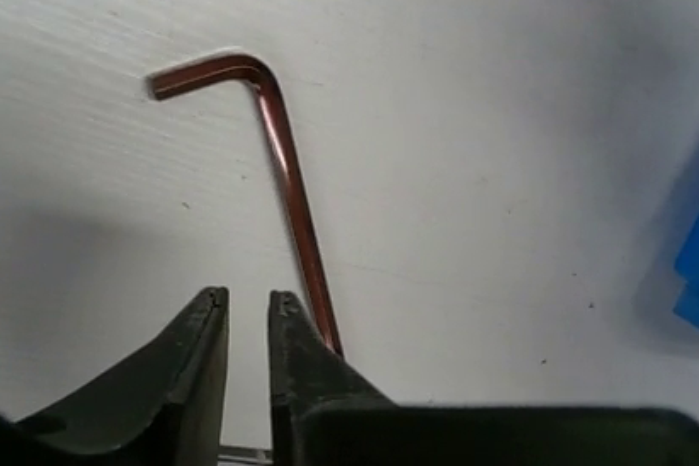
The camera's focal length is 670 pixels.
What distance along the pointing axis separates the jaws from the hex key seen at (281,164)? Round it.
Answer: Approximately 8 centimeters
